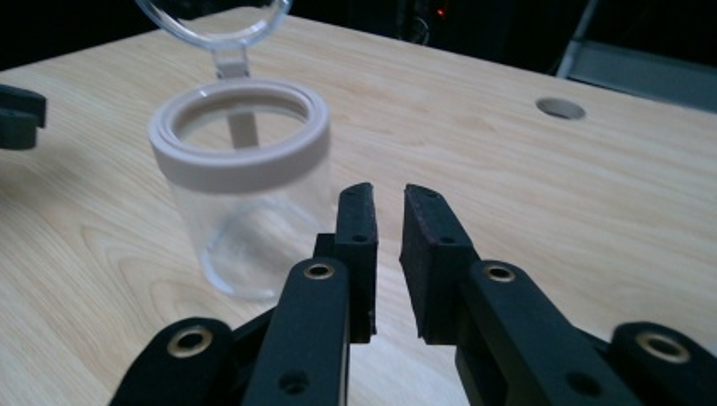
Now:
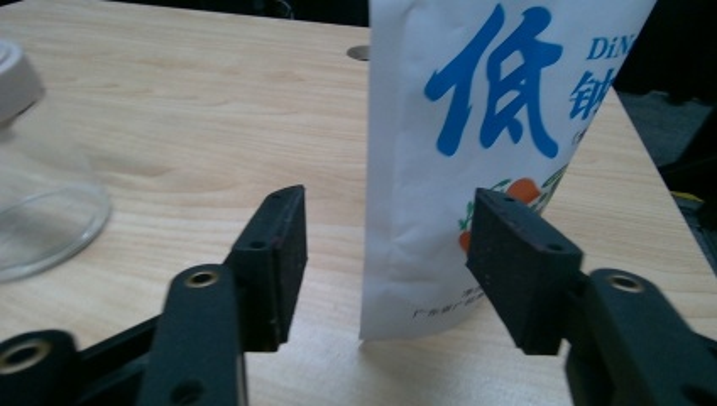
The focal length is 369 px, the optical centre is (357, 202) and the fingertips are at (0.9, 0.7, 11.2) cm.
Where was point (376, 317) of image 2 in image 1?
out of view
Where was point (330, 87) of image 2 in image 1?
[526, 144]
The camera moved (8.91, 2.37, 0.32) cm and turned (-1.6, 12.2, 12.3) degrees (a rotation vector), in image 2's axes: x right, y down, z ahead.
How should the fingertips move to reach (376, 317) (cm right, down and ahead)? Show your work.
In image 1: out of view, so can't triangulate
Depth ≈ 14.6 cm
Right of the camera = (x − centre x) × depth / focal length = (376 − 357) × 14.6 / 369 = 0.8 cm
Down from the camera = (y − centre y) × depth / focal length = (317 − 202) × 14.6 / 369 = 4.6 cm
From the fingertips = (right, down, depth) − fingertips = (0.8, 4.6, 14.6) − (0.9, 0.7, 11.2) = (-0.1, 3.9, 3.4) cm
Would closing now pinch that exact spot? no
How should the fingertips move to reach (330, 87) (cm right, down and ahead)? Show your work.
In image 1: (526, 144)
Lens distortion: small
With the camera's turn undone = (526, 144) rotated by (1.6, -12.2, -12.3) degrees = (424, 113)
Parallax in x = 424 − 330 = 94 px
Pixels from centre = 424 − 357 = 67 px
Depth = (focal length × move right − pixels from centre × move ahead) / parallax = (369 × 8.91 − 67 × 0.32) / 94 = (3287.79 − 21.44) / 94 = 3266.35 / 94 = 34.7 cm
Right of the camera ≈ -2.6 cm
Down from the camera ≈ -11.0 cm
From the fingertips = (right, down, depth) − fingertips = (-2.6, -11.0, 34.7) − (0.9, 0.7, 11.2) = (-3.5, -11.7, 23.5) cm
Would closing now pinch that exact spot? no
